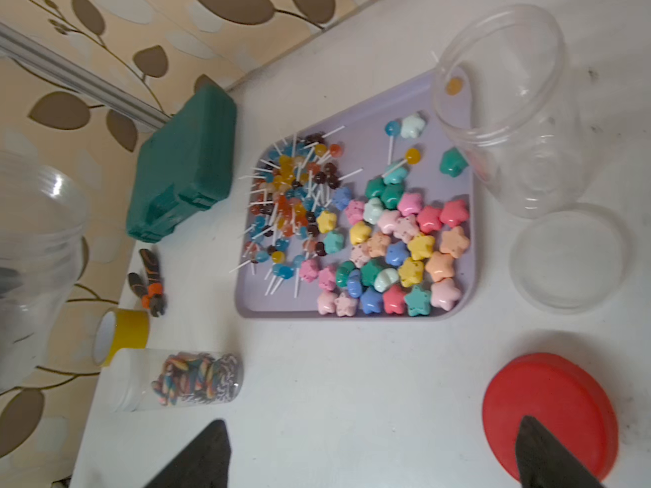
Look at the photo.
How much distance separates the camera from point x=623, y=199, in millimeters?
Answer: 192 millimeters.
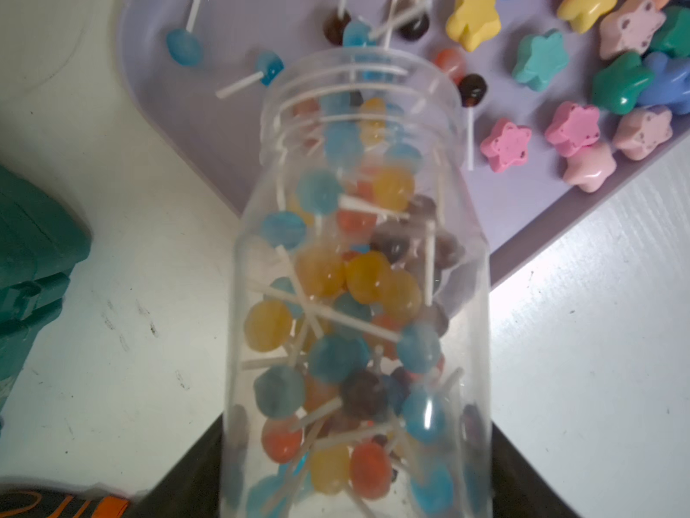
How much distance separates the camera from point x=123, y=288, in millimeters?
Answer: 189 millimeters.
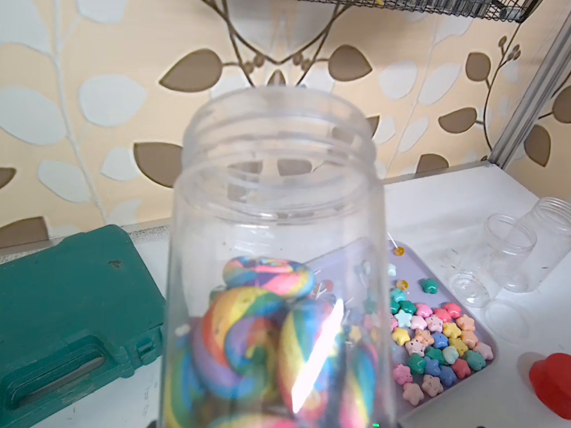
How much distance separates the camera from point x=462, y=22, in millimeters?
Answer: 624 millimeters.
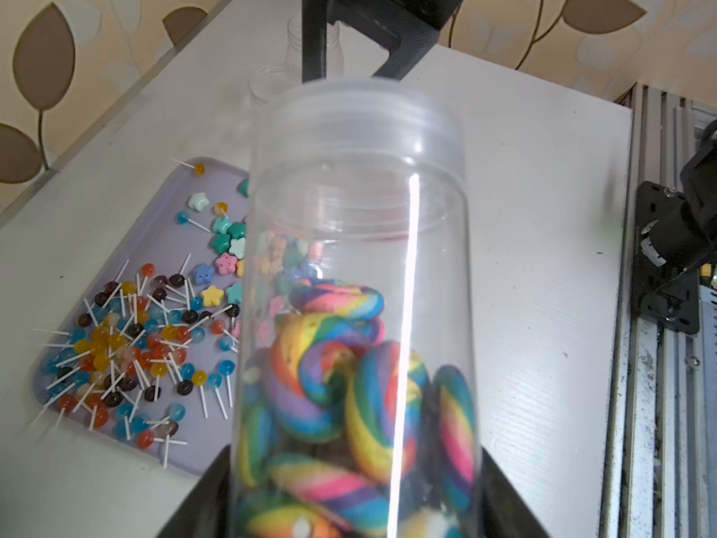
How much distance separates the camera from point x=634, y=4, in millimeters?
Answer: 537 millimeters.
